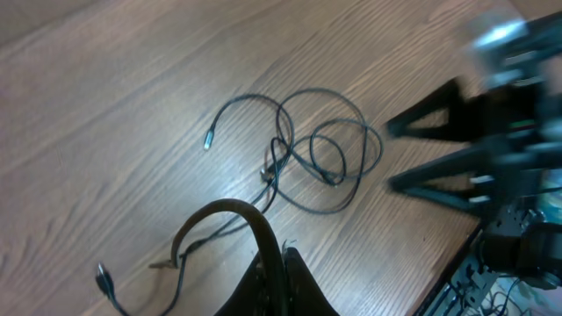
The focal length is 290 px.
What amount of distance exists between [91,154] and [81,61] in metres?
0.152

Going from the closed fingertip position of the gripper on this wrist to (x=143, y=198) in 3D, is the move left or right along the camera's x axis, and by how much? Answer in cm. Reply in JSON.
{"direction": "left", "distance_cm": 20.4}

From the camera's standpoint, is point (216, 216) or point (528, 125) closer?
point (528, 125)

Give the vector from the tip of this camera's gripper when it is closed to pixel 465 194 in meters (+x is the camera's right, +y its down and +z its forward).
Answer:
(0.141, -0.006, 0.121)

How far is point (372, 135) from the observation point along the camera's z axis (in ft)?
1.758

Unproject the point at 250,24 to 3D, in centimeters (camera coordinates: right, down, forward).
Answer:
(-5.8, -24.8, 52.4)

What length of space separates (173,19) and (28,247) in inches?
15.97

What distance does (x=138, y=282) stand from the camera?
0.397m

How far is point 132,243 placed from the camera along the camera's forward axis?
15.94 inches

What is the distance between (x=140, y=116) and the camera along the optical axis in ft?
1.457

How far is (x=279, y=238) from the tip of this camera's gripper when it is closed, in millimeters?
373

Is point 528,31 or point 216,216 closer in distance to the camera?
point 528,31

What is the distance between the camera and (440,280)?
0.506 m

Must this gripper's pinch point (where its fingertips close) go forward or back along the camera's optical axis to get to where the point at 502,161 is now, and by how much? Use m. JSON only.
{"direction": "forward", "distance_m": 0.086}

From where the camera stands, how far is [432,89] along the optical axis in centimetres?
59.2

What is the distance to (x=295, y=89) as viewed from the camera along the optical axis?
1.697 feet

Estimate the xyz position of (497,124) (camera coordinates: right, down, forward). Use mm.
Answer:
(153, -24, 200)

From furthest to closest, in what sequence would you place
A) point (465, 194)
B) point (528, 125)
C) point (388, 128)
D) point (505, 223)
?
point (505, 223) → point (388, 128) → point (465, 194) → point (528, 125)

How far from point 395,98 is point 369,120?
8.0 centimetres

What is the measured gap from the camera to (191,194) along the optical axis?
17.24 inches

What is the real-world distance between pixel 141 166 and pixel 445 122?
404 millimetres

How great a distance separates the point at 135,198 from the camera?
41.8cm

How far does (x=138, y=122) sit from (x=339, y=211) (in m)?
0.356

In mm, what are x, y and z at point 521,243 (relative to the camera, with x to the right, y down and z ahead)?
(360, 128, 425)

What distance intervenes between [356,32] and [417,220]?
386mm

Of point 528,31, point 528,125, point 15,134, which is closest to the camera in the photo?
point 528,31

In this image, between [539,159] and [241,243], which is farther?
[241,243]
